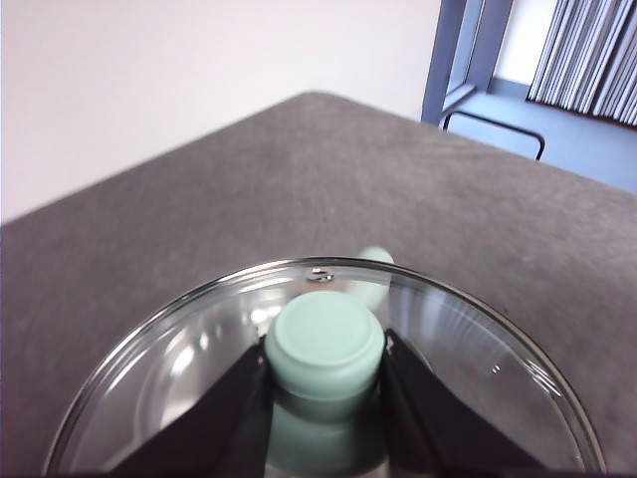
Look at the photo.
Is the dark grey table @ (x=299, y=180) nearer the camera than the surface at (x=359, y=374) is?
No.
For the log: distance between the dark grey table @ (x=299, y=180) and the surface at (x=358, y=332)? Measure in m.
0.566 meters.
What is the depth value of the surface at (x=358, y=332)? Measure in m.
0.106 meters.
